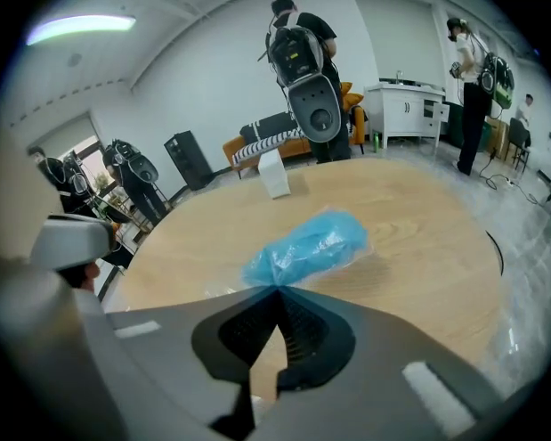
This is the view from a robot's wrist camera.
> For this image, determine the depth of pixel (240, 225). [centimeters] Leave out the unit.
28.9
> Along the viewing direction, how far away is pixel (216, 223), in centimeters? Leave out the unit.
33.1
> From this vantage point, how far off is pixel (207, 181), in centimeters? Leave out the unit.
238.8
> I'd like the distance from the camera to pixel (355, 137). [centimeters] Leave out the unit.
116.7
> How far is pixel (206, 263) from where the picture was taken, in centimeters? Leave out the unit.
24.0
> Quick check: how far is pixel (336, 275) from pixel (386, 195), in centimeters? Leave out the unit.
19.0
> Pixel (386, 195) — depth, in centimeters? Leave out the unit.
21.1
